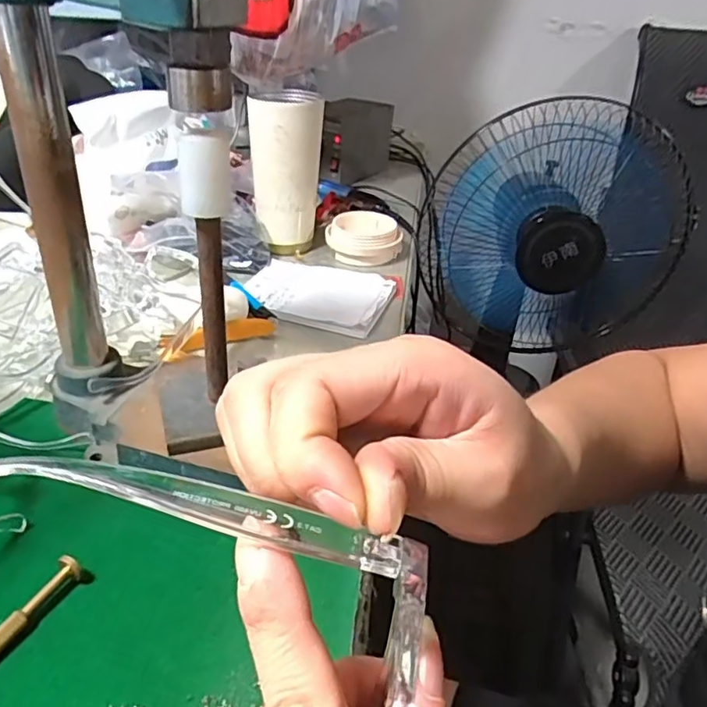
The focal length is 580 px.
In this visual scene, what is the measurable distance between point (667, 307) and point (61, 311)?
1.088 m

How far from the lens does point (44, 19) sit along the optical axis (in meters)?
0.281

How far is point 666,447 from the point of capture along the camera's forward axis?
333mm

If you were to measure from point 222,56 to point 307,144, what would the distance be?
0.352m

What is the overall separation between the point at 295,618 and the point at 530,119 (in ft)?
2.365

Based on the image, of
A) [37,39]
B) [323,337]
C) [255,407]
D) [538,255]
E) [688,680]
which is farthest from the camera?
[538,255]

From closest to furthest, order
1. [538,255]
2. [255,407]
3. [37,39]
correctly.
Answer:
[255,407], [37,39], [538,255]

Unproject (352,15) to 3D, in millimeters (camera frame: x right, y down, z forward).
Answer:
(-3, -391, 676)

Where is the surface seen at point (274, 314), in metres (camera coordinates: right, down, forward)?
(-0.075, -0.037, 0.540)

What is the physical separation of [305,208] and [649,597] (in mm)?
665

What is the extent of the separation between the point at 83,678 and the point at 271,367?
0.200 meters

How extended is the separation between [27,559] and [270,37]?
588mm

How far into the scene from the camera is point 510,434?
0.176 meters

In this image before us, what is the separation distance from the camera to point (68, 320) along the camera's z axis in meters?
0.365

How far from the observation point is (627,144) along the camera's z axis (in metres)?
0.716

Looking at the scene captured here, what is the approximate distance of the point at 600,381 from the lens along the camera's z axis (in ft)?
1.055

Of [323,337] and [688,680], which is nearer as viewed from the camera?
[688,680]

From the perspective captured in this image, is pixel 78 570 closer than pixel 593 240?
Yes

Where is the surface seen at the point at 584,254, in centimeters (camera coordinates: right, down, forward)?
(27.8, -12.0, 72.7)

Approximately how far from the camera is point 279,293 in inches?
22.76

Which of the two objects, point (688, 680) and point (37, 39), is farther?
point (37, 39)

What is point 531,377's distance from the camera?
1112mm

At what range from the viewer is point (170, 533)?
0.329m
